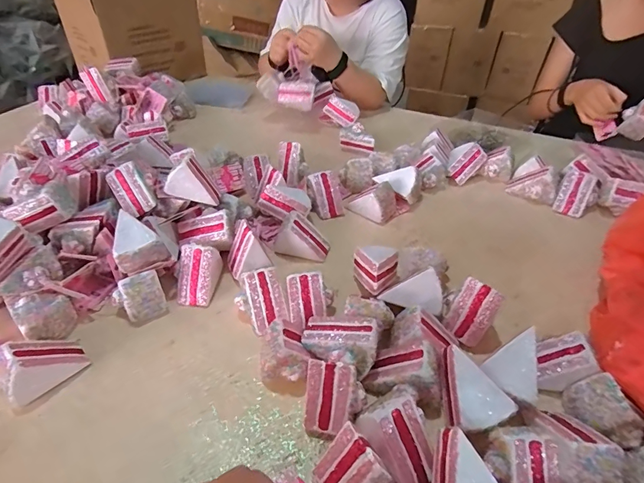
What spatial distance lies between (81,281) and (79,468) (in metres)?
0.277

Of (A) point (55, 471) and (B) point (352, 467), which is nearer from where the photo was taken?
(B) point (352, 467)

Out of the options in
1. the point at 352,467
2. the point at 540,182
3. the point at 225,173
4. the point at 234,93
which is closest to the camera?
the point at 352,467

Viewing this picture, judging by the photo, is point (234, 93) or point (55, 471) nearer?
point (55, 471)

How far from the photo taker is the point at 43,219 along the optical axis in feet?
1.930

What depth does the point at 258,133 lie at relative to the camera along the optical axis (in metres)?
1.131

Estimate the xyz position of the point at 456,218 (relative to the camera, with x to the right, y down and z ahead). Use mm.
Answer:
(284, -48, 838)

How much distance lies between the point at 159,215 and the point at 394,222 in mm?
445

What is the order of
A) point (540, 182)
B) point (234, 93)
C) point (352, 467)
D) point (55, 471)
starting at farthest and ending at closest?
1. point (234, 93)
2. point (540, 182)
3. point (55, 471)
4. point (352, 467)

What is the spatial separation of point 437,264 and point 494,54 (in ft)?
7.612

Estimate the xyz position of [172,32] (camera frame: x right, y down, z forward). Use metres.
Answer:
(-0.510, -0.709, 1.283)

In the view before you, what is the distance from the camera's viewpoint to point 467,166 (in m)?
0.898

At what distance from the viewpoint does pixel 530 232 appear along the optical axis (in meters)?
0.811

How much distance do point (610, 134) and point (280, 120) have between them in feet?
2.940

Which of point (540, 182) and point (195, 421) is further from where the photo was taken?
point (540, 182)

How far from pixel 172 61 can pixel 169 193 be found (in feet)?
3.095

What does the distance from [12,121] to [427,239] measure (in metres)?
1.223

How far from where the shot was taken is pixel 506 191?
887 millimetres

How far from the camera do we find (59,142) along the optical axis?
2.729 feet

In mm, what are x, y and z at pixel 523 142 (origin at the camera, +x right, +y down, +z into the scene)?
(536, -264, 1063)

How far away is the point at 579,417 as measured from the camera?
0.466 meters

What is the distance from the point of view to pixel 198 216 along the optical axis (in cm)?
64.7

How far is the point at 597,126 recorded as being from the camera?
1.090m
